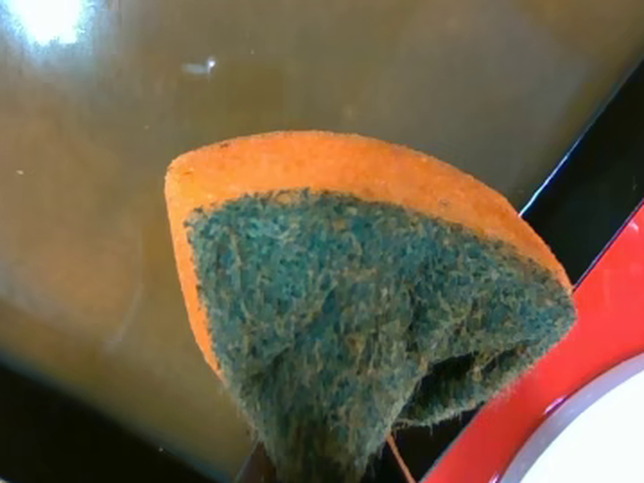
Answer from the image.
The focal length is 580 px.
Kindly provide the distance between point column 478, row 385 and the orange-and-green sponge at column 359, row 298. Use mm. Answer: 27 mm
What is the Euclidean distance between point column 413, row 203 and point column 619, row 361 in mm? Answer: 171 mm
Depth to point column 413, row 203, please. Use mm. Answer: 71 mm
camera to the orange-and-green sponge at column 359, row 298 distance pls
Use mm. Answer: 69 mm
